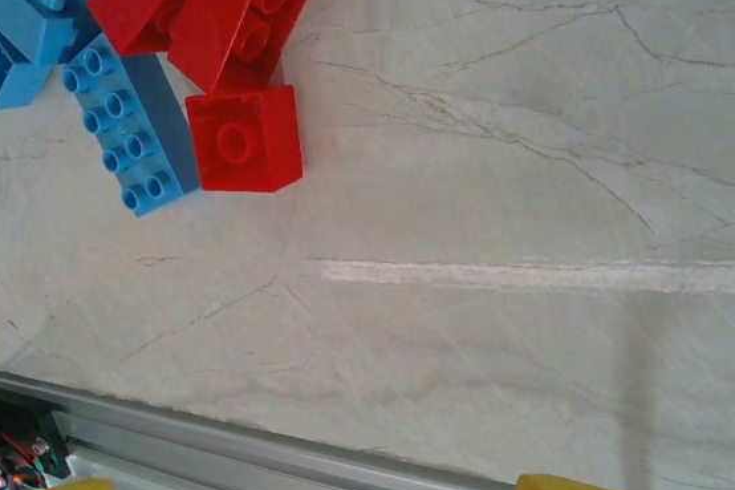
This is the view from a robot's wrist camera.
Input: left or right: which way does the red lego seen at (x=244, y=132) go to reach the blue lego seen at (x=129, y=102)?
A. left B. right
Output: A. left
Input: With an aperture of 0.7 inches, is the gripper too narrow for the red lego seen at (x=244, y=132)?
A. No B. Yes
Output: B. Yes
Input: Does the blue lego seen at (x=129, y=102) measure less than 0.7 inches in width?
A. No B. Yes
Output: A. No
